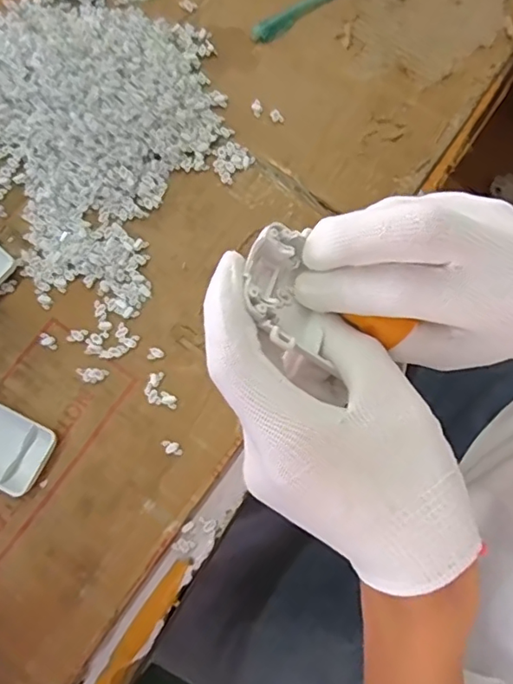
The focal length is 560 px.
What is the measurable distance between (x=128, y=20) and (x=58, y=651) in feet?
1.480

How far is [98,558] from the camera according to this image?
35.9 centimetres

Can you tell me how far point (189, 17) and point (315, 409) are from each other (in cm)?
37.7

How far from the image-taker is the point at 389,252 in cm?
20.8

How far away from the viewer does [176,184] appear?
0.410 metres

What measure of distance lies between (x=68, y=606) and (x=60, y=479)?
7.7 cm

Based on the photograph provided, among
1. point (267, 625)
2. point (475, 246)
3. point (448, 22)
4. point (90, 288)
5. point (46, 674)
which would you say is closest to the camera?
point (475, 246)

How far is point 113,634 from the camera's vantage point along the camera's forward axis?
0.354 meters

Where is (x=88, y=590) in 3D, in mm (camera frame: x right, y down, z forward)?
(-104, 154, 353)

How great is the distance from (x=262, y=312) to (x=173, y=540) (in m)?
0.210

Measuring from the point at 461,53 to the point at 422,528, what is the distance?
39.5cm

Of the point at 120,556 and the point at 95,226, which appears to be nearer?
the point at 120,556

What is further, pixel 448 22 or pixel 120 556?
pixel 448 22

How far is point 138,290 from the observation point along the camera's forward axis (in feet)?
1.297

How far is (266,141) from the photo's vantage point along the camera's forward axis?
16.50 inches

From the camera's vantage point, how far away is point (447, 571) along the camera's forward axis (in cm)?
21.6

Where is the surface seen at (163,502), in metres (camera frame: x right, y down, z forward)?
(-0.060, 0.104, 0.365)

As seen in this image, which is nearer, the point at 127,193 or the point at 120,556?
the point at 120,556

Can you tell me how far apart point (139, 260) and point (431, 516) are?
27.1cm

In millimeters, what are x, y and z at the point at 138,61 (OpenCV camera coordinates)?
(-88, -211, 410)

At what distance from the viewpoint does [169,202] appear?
1.338ft

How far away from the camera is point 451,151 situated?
0.425m

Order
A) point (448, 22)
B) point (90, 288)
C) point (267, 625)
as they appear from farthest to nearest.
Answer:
point (267, 625) → point (448, 22) → point (90, 288)
